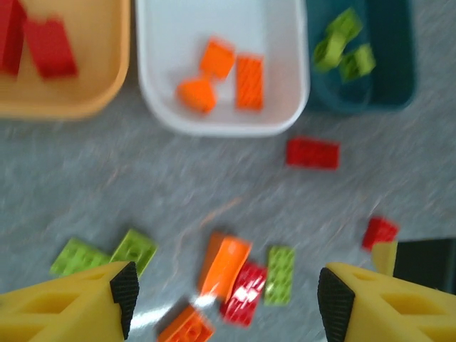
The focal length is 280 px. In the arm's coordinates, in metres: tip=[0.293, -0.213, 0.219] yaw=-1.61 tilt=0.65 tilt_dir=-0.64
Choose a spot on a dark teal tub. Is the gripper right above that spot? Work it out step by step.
Dark teal tub: pixel (388, 90)
Spot straight below the gripper: (149, 221)
Gap right in the image ≈ 0.304 m
Gap up in the image ≈ 0.160 m
Image right, in the arm's axes = (cos(yaw), sin(yaw)) = (cos(-1.61), sin(-1.61)) = (-0.039, -0.999)
Image up, in the arm's axes = (-sin(yaw), cos(yaw)) = (0.999, -0.039)
Move = gap right × image right + gap up × image up = 0.304 × (-0.039, -0.999) + 0.160 × (0.999, -0.039) = (0.148, -0.310) m
Target = tip + move = (0.293, -0.213) + (0.148, -0.310) = (0.441, -0.523) m
Distance to move = √(0.148² + (-0.310)²) = 0.344 m
Lined up (within 0.02 m)? 0.344 ≥ 0.02, so no
